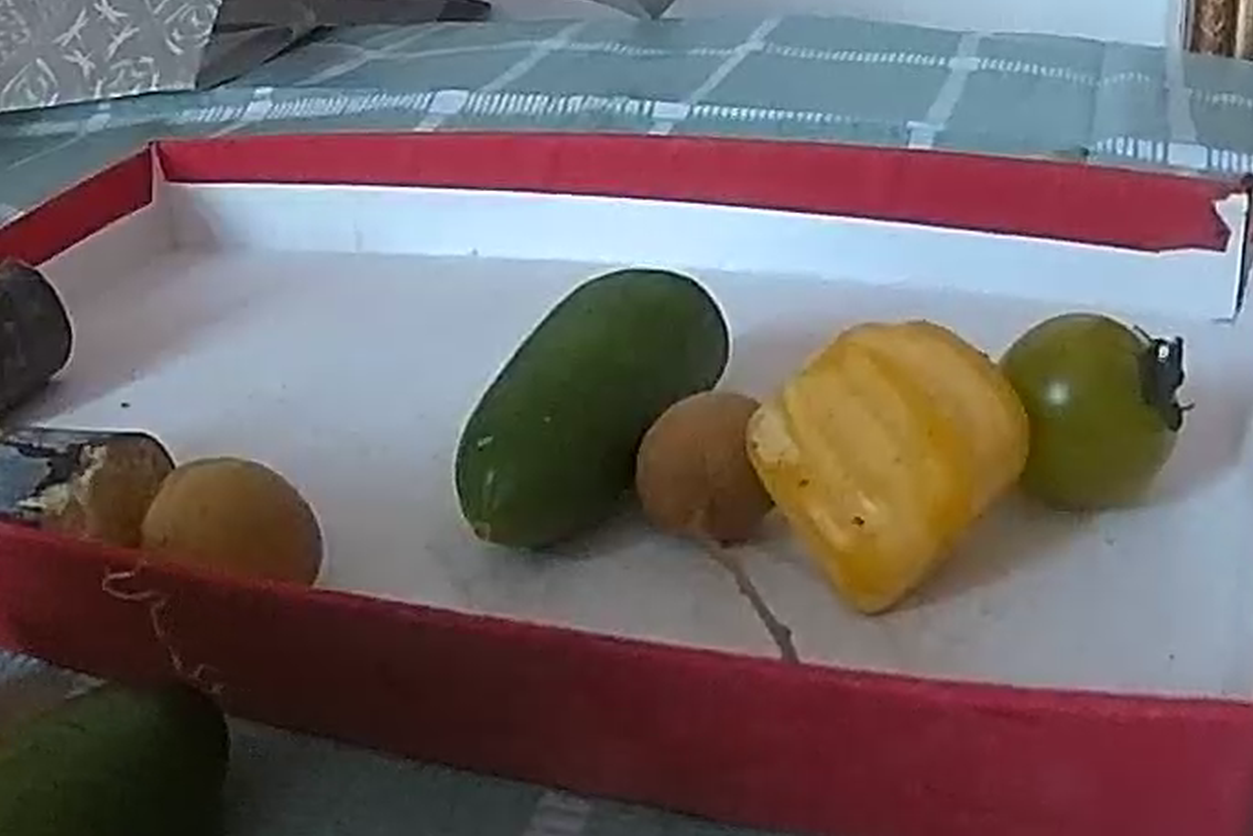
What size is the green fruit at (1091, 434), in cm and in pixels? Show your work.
Actual size ≈ 3.4 cm
Edge pixels: (1091, 314), (1091, 508)
Size in pixels = 508 − 314 = 194 px
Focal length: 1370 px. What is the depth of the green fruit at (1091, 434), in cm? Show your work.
Depth = focal length × actual size ÷ size in pixels = 1370 × 3.4 ÷ 194 = 24.0 cm
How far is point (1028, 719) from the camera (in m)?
0.158
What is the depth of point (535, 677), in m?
0.176
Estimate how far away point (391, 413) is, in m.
0.286
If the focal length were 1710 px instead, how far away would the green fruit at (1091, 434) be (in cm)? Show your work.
Depth = focal length × actual size ÷ size in pixels = 1710 × 3.4 ÷ 194 = 30.0 cm
